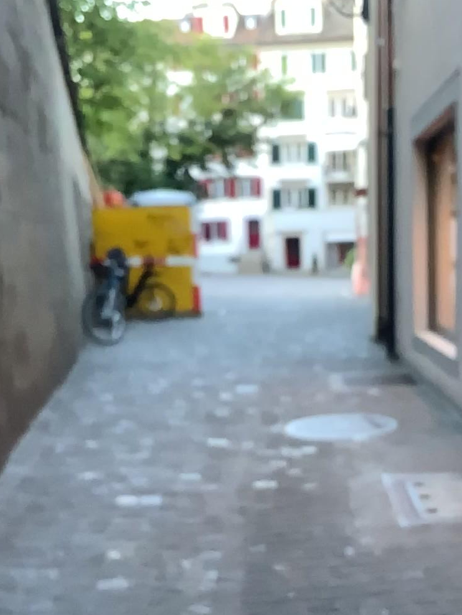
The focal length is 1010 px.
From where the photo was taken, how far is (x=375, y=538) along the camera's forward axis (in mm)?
3893

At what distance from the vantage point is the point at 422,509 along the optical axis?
4221 millimetres

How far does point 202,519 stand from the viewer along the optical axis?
4.28 metres

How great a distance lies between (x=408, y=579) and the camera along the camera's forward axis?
340 cm
